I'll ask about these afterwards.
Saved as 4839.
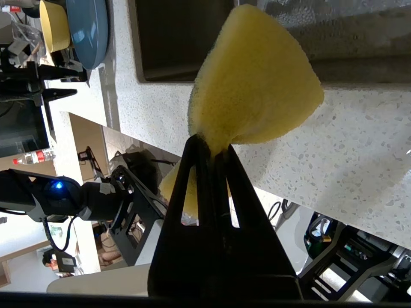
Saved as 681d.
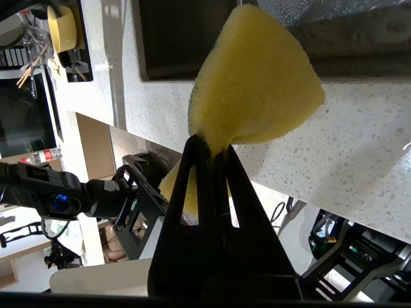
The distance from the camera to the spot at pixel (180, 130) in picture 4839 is 0.370 meters.
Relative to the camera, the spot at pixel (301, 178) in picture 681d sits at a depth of 0.238 meters.
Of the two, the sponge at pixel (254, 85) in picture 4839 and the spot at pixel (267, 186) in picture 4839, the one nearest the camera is the sponge at pixel (254, 85) in picture 4839.
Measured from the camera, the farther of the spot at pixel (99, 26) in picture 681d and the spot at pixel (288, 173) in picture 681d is the spot at pixel (99, 26) in picture 681d.
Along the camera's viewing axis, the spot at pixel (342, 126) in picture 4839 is 0.200 meters out.
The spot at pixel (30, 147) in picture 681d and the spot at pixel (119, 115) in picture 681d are 1.027 meters apart.
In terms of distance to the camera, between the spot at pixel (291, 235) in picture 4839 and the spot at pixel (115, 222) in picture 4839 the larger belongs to the spot at pixel (291, 235) in picture 4839.
